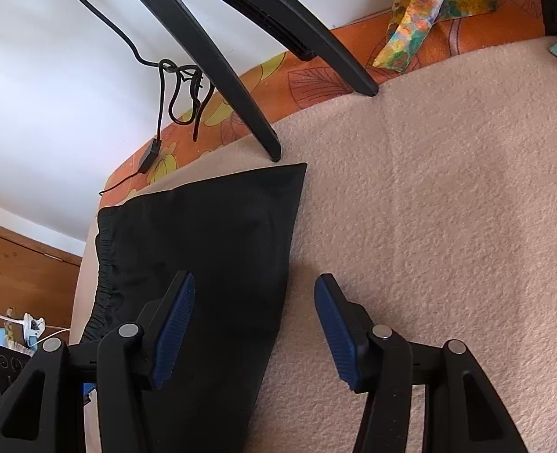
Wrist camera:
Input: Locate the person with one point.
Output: No person in view, so I can't say.
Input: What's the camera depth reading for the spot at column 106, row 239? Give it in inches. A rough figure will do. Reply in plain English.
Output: Approximately 10 in.
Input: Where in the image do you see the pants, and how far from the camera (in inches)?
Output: column 206, row 249, 7 in
